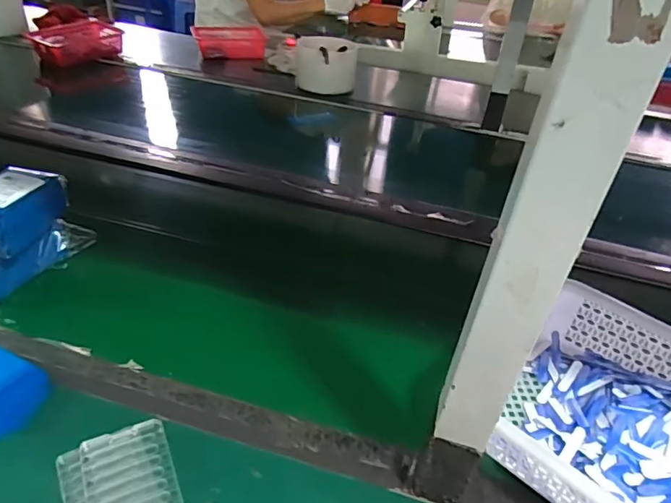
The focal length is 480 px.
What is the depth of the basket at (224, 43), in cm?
151.0
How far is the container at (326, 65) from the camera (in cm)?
127.0
